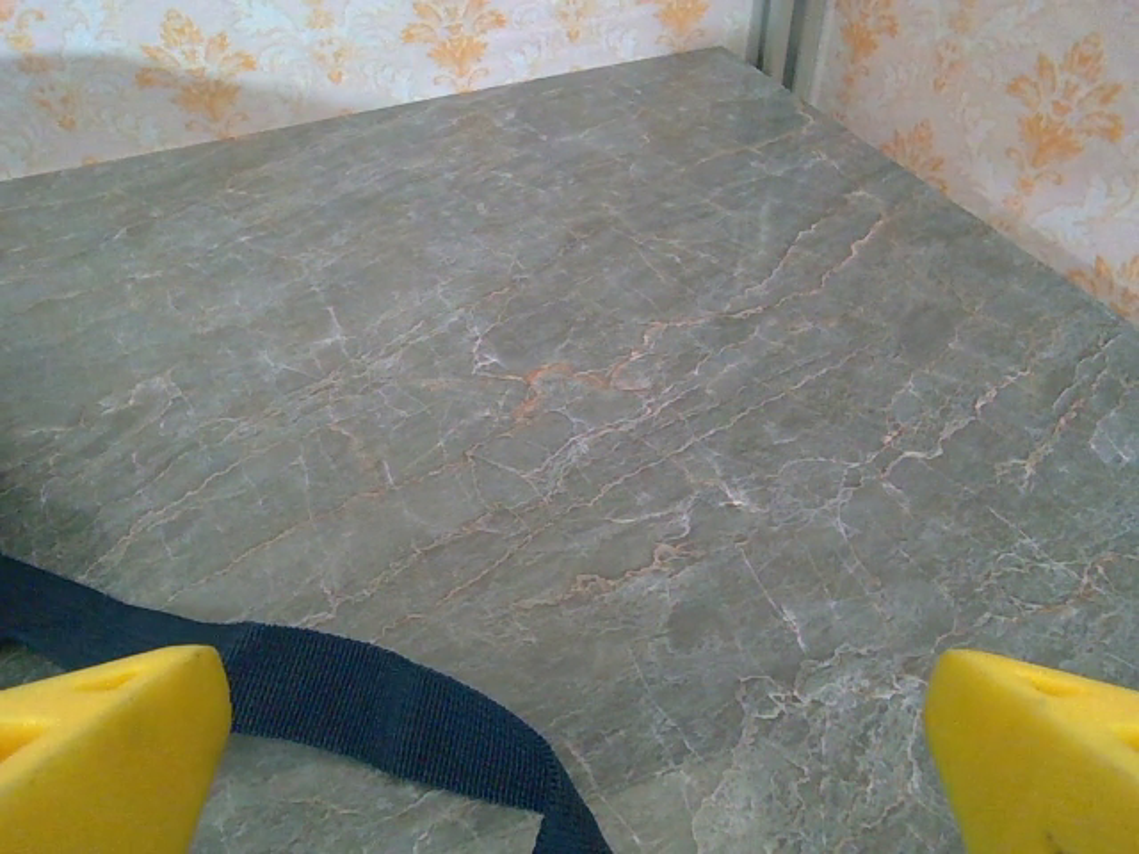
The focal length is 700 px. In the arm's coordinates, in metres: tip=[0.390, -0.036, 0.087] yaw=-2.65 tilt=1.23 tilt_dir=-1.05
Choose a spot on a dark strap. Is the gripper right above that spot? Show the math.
Dark strap: at (349, 698)
Spot straight below the gripper: (606, 831)
Offset right in the picture: about -0.057 m
Offset up in the picture: about 0.026 m
Picture right, in the arm's axes = (cos(yaw), sin(yaw)) = (cos(-2.65), sin(-2.65)) = (-0.882, -0.472)
Picture up, in the arm's axes = (-sin(yaw), cos(yaw)) = (0.472, -0.882)
Move = offset right * picture right + offset up * picture up = -0.057 * (-0.882, -0.472) + 0.026 * (0.472, -0.882) = (0.063, 0.004) m
New position = tip + move = (0.390, -0.036) + (0.063, 0.004) = (0.453, -0.032) m
Length of the move = sqrt(0.063^2 + 0.004^2) = 0.063 m
Lined up (within 0.02 m)? 0.063 >= 0.02, so no
